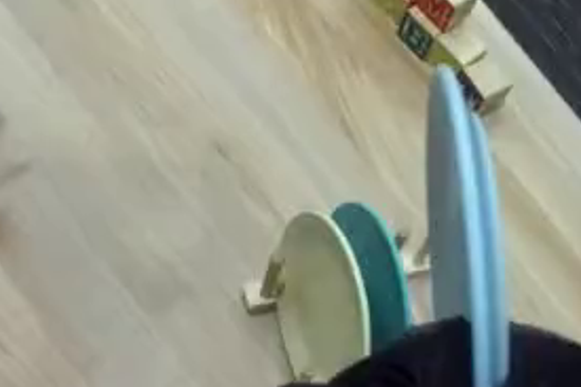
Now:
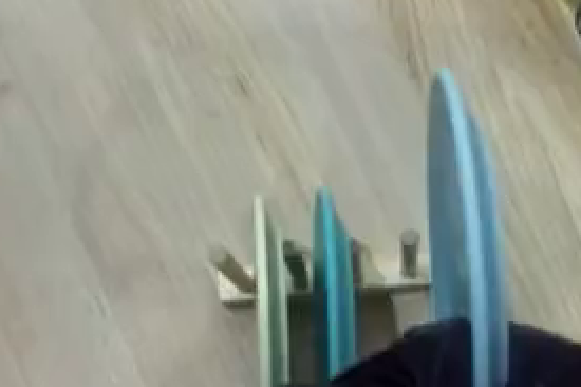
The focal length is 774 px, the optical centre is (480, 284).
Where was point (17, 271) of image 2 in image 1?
[69, 310]
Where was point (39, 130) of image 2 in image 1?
[62, 197]
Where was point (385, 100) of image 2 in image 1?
[332, 153]
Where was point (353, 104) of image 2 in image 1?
[310, 158]
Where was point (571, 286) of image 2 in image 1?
hidden
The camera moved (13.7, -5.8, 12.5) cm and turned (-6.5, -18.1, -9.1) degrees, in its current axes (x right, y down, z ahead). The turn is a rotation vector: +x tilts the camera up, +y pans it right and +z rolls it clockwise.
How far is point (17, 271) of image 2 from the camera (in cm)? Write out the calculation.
In image 1: (69, 310)
Lens distortion: small
Without the rotation = (69, 310) rotated by (6.5, 18.1, 9.1) degrees = (351, 183)
Disparity in x = 351 - 17 = 334 px
Pixels from centre = 351 - 480 = -129 px
Depth = (focal length * move right - pixels from centre * move ahead) / disparity = (774 * 13.7 - (-129) * 12.5) / 334 = (10603.8 - (-1612.5)) / 334 = 12216.3 / 334 = 36.6 cm
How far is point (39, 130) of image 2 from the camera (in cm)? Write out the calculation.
In image 1: (62, 197)
Lens distortion: small
Without the rotation = (62, 197) rotated by (6.5, 18.1, 9.1) degrees = (357, 78)
Disparity in x = 357 - 39 = 318 px
Pixels from centre = 357 - 480 = -123 px
Depth = (focal length * move right - pixels from centre * move ahead) / disparity = (774 * 13.7 - (-123) * 12.5) / 318 = (10603.8 - (-1537.5)) / 318 = 12141.3 / 318 = 38.2 cm
